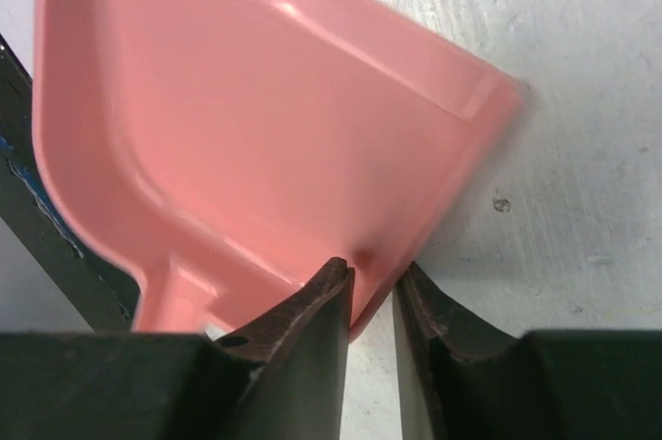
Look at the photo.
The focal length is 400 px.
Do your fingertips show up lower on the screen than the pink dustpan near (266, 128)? yes
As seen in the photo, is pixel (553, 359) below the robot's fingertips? yes
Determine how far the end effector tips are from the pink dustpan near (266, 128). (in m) 0.062 metres
